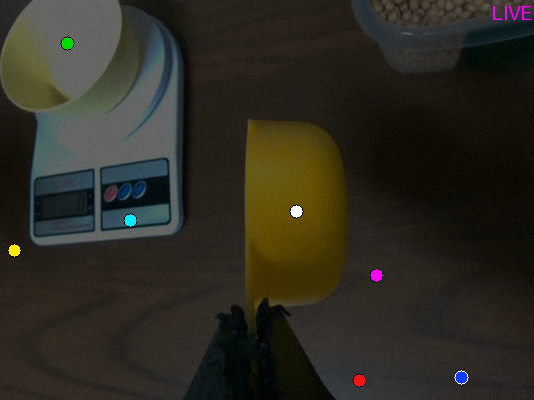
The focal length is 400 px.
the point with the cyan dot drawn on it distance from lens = 32.6 centimeters
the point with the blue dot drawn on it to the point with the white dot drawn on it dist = 21.7 centimeters
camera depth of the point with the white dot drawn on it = 10.0 centimeters
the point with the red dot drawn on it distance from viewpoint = 26.7 centimeters
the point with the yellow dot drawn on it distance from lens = 37.0 centimeters
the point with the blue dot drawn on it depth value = 25.3 centimeters
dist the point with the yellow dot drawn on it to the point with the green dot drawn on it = 20.0 centimeters
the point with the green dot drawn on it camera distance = 34.1 centimeters
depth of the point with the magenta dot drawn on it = 28.1 centimeters
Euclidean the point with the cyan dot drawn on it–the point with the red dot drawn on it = 21.0 centimeters
